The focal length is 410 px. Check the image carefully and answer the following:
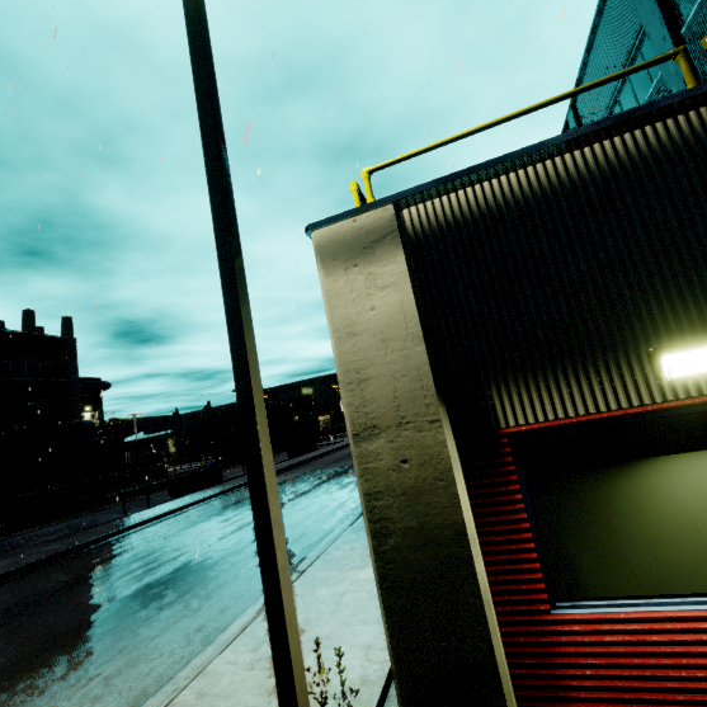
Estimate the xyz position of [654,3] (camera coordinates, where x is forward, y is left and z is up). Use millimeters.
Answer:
(10897, -8127, 9504)

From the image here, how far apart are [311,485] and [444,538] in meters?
18.9

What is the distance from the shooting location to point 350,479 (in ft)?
69.7

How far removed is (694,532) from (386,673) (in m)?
3.43

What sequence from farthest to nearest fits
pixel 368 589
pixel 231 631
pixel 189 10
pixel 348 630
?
pixel 368 589
pixel 231 631
pixel 348 630
pixel 189 10

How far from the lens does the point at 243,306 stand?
371 cm

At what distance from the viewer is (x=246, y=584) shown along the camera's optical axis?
896 centimetres

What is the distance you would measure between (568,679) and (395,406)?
2.63 meters

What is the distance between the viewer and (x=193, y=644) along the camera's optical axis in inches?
264

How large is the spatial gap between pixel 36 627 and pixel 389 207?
11194 mm

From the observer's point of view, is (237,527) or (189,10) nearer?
(189,10)

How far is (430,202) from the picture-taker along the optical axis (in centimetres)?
422

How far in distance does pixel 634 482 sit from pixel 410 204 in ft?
10.8

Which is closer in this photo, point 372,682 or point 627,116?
point 627,116

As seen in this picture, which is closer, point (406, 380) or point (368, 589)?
point (406, 380)

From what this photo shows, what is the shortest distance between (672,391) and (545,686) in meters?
2.70

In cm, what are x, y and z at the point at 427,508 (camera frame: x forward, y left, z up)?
(379, -67, -141)

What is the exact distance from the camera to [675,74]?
10.8 m

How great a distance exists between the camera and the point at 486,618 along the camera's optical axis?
140 inches

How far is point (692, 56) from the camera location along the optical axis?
34.0 ft

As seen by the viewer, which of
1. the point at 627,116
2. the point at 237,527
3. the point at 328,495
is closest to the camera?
the point at 627,116

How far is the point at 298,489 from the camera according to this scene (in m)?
21.1

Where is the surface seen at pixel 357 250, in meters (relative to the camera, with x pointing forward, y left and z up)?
(4.21, -0.03, 1.08)
